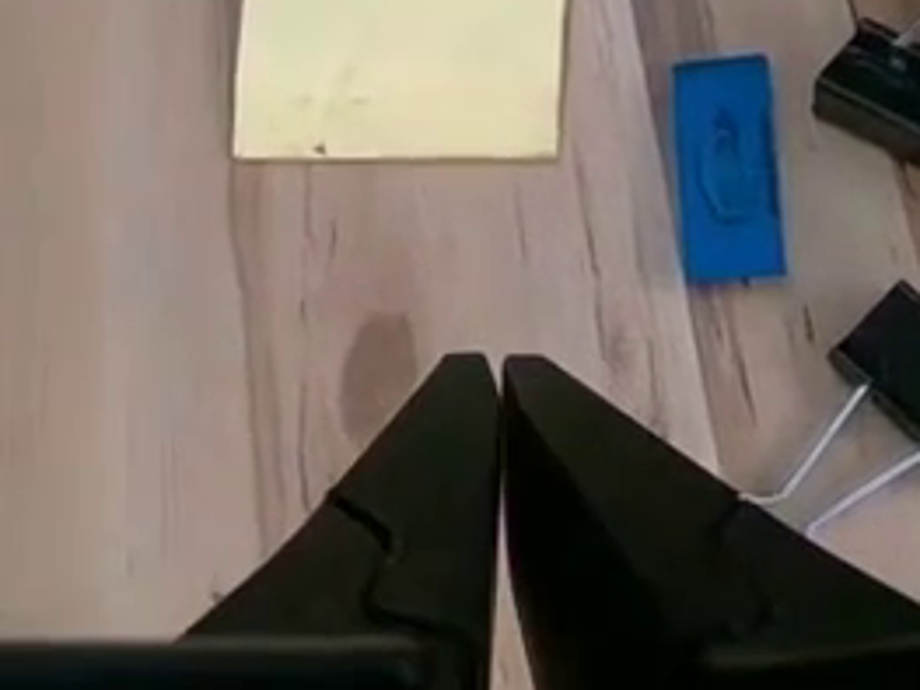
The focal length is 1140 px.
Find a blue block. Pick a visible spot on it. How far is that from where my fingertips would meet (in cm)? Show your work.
Where the fingertips would meet: at (511, 396), depth ≈ 10.9 cm
Blue block: at (739, 169), depth ≈ 22.7 cm
Forward = object depth - fingertip depth = 22.7 - 10.9 = 11.8 cm
Right of the fingertips ≈ 5.7 cm
Down from the fingertips ≈ -2.5 cm
Distance = sqrt(forward^2 + right^2 + down^2) = sqrt(11.8^2 + 5.7^2 + (-2.5)^2) = 13.3 cm
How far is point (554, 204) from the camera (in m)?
0.243
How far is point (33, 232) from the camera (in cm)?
28.0
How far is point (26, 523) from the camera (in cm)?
25.2
